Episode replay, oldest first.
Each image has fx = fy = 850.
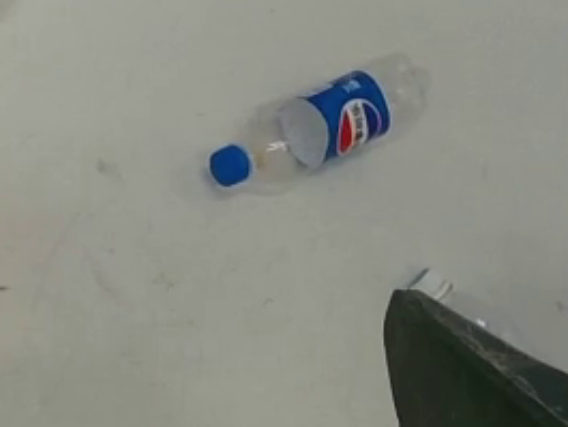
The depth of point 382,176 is 77.5 centimeters.
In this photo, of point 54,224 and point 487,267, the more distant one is point 487,267.
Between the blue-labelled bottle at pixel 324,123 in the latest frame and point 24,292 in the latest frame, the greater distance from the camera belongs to the blue-labelled bottle at pixel 324,123 in the latest frame.
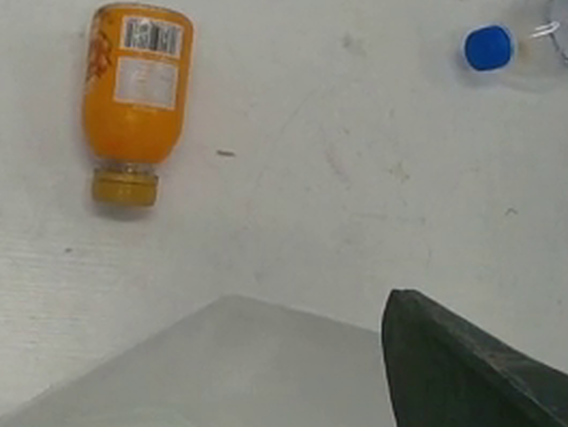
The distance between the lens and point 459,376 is 11.4 centimeters.
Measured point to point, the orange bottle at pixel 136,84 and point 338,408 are 23.6 centimeters apart.
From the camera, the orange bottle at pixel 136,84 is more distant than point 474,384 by 37.5 centimeters.
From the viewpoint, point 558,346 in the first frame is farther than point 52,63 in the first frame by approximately 15.1 centimeters.
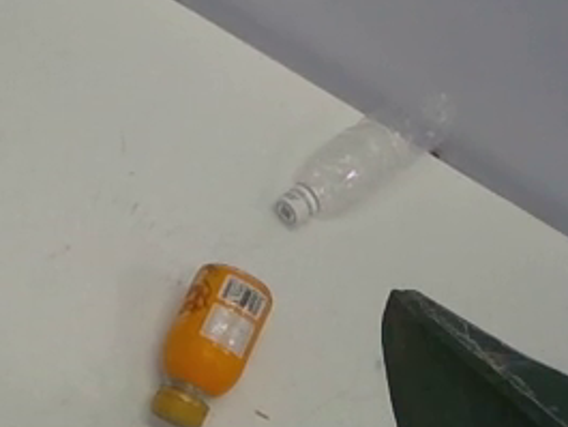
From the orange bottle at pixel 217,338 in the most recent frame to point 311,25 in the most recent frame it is 36.1 centimeters.
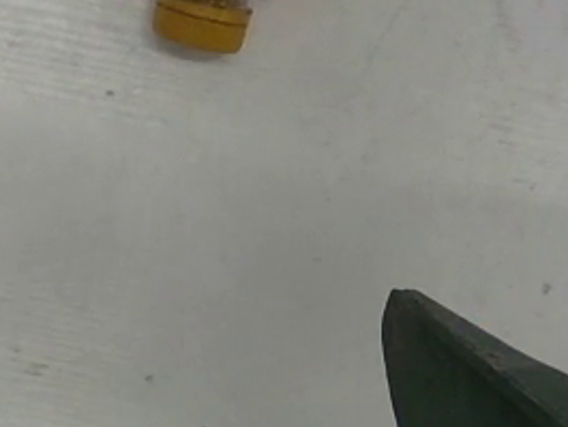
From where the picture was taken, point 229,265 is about 39.6 centimeters away.
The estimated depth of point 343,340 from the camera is 41.7 centimeters.
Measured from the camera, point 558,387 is 10.2 centimeters away.
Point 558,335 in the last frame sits 45.0 centimeters from the camera.
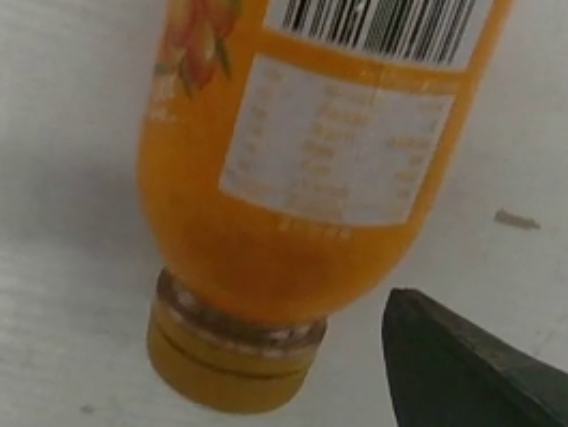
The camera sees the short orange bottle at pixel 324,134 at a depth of 14.5 centimeters.
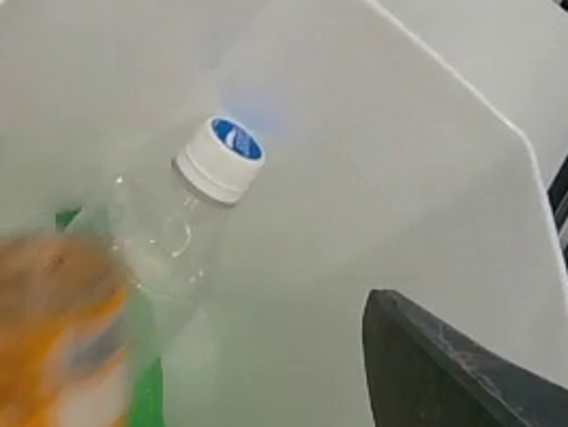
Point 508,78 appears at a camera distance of 62.9 centimeters.
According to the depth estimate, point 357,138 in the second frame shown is 59.6 centimeters from the camera.
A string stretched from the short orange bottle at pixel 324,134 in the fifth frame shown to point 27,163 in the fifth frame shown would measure 9.1 centimeters.
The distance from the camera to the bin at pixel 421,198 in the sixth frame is 30.5 centimeters.
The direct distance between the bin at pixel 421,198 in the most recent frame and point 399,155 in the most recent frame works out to 1.8 centimeters.
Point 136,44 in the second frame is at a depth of 48.3 centimeters.
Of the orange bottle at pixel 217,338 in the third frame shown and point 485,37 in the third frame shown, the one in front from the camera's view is the orange bottle at pixel 217,338 in the third frame shown.
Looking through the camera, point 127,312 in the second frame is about 51.7 centimeters away.
